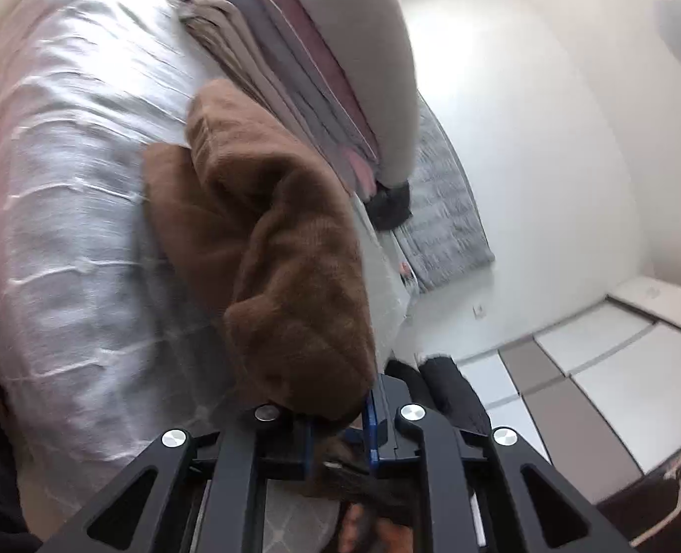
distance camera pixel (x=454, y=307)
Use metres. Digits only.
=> 2.16
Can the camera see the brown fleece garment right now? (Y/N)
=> Y
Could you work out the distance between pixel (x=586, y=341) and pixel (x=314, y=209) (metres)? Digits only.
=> 2.21
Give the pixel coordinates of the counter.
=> not found
